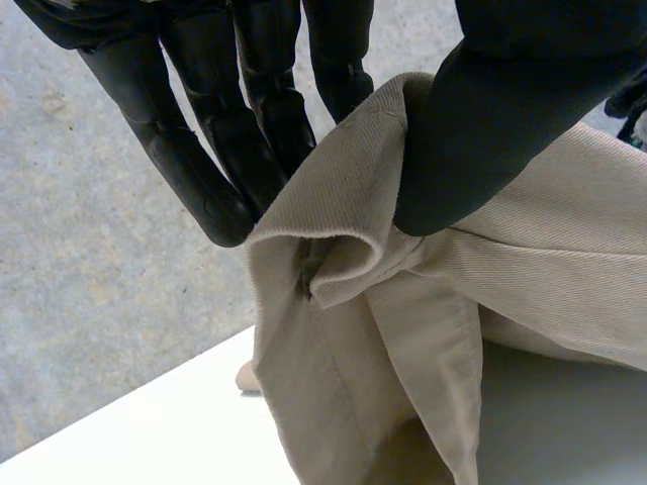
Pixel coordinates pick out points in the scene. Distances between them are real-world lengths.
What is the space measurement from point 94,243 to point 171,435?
0.293 m

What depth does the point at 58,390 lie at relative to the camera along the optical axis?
55.6cm

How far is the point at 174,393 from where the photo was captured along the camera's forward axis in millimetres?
533

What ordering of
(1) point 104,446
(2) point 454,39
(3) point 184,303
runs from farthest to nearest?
(2) point 454,39, (3) point 184,303, (1) point 104,446

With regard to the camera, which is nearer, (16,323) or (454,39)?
(16,323)

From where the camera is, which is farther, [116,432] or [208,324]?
[208,324]

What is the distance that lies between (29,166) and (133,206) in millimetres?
137

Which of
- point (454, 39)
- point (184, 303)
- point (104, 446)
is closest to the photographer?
point (104, 446)

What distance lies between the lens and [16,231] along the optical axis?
52.9 cm

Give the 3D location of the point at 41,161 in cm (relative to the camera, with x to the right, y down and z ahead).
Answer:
(-38.4, -11.5, 53.4)

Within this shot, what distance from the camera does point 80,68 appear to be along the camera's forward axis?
54.3 cm

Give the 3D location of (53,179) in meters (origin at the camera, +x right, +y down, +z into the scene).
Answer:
(-0.373, -0.092, 0.540)

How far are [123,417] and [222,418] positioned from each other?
18.1 centimetres

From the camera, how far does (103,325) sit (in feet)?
1.878

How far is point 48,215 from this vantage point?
54.1cm

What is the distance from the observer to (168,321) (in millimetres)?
603

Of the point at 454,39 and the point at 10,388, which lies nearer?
the point at 10,388

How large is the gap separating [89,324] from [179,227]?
0.614ft

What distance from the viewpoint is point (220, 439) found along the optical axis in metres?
0.408

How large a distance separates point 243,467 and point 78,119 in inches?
19.67

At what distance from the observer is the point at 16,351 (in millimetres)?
537

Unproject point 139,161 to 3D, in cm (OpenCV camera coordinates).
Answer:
(-27.1, -12.4, 57.8)

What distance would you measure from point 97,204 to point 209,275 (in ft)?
0.616
